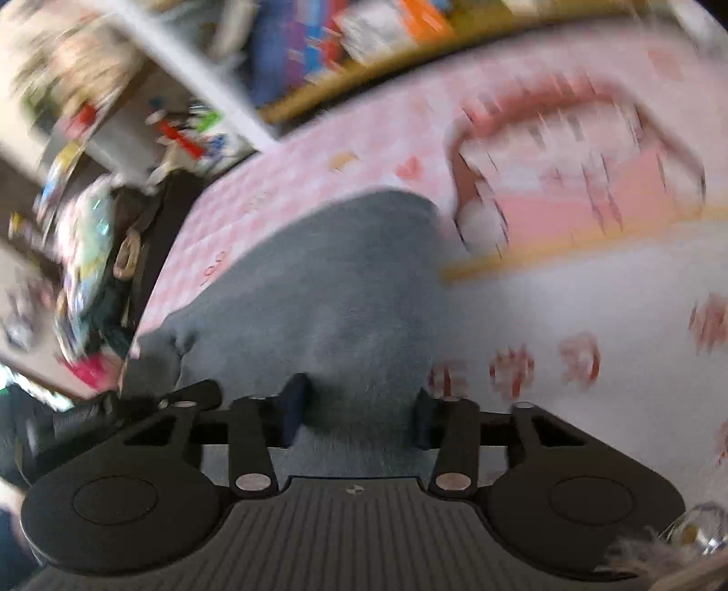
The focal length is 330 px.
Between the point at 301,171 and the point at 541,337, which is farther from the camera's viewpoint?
the point at 301,171

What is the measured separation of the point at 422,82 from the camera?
361mm

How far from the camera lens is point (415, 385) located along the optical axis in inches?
4.51

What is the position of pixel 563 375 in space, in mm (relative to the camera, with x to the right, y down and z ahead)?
(106, 37, 143)

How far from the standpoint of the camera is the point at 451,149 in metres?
0.269

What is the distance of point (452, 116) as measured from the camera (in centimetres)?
29.2

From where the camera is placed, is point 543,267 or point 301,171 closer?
point 543,267

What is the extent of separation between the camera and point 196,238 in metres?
0.497

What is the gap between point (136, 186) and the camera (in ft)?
1.766

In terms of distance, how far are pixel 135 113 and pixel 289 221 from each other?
0.735 meters

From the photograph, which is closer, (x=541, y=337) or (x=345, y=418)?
(x=345, y=418)

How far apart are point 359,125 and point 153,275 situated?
1.375 feet

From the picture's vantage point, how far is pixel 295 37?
0.411m

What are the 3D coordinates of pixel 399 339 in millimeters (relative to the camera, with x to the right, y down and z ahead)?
(18, 13, 123)

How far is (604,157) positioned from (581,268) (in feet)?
0.334

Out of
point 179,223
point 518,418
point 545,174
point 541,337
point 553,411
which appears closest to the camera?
point 518,418

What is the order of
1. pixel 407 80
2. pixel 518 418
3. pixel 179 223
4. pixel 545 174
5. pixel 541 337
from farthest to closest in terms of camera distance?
pixel 179 223, pixel 407 80, pixel 545 174, pixel 541 337, pixel 518 418

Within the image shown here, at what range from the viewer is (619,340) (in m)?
0.133

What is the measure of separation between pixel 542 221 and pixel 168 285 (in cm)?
50.0

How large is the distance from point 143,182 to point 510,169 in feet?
2.703

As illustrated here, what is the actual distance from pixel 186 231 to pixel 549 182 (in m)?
0.558

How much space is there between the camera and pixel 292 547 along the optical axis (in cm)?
4.0

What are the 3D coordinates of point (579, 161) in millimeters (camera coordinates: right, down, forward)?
(165, -102, 190)
